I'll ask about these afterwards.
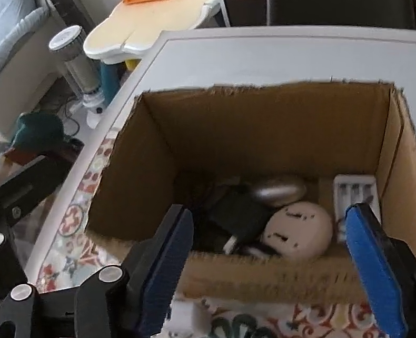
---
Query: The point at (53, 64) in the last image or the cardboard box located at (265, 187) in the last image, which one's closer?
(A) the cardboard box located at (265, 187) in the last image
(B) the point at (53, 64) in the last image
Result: (A)
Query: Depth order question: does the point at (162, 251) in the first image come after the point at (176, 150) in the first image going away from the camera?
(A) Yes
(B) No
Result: (B)
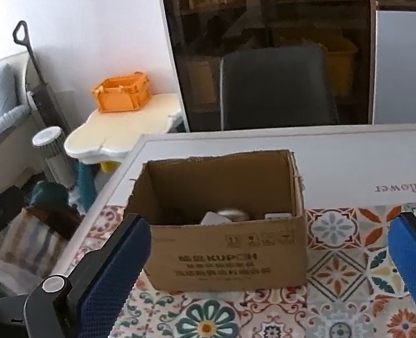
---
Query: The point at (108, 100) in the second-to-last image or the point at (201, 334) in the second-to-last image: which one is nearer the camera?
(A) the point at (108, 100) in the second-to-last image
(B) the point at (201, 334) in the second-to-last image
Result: (B)
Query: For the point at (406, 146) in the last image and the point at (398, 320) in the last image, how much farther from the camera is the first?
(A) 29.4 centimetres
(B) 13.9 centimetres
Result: (A)
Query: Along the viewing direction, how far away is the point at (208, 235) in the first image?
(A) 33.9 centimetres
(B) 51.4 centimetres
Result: (A)
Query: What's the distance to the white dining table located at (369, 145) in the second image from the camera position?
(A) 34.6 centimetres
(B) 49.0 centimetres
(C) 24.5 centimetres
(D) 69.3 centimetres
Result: (D)
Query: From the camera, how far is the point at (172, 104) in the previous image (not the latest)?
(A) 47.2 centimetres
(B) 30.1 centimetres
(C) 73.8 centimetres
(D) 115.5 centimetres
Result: (B)
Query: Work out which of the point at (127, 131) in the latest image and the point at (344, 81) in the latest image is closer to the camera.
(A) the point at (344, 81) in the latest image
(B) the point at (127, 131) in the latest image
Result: (A)
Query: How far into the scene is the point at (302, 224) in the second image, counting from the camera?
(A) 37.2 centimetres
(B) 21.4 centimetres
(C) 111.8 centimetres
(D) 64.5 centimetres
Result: (A)
